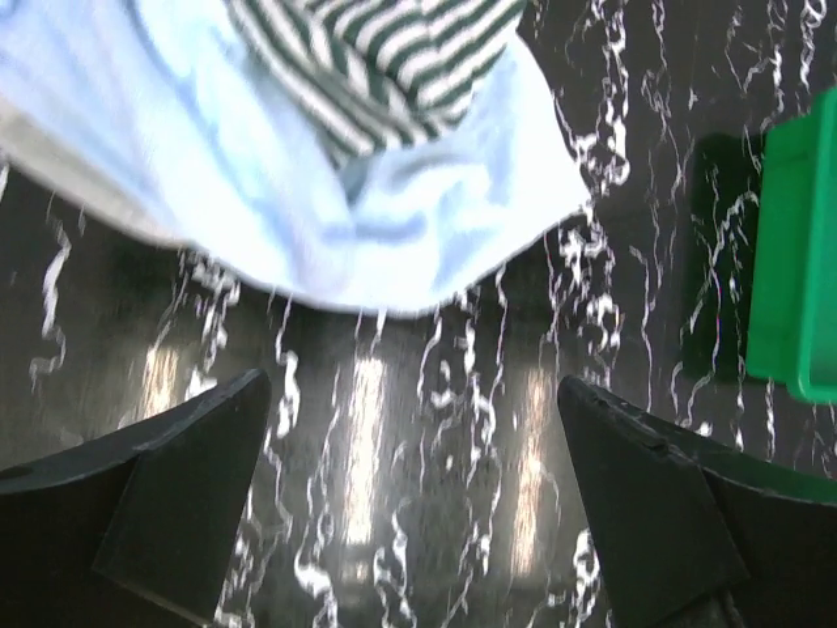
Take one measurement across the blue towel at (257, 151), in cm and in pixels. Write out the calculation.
Real size: about 36.4 cm
Edge pixels: (35, 122), (586, 195)
Apparent size = sqrt((586 - 35)^2 + (195 - 122)^2) = 556 px
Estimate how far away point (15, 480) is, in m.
0.07
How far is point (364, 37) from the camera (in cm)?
28.0
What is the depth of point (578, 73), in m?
0.40
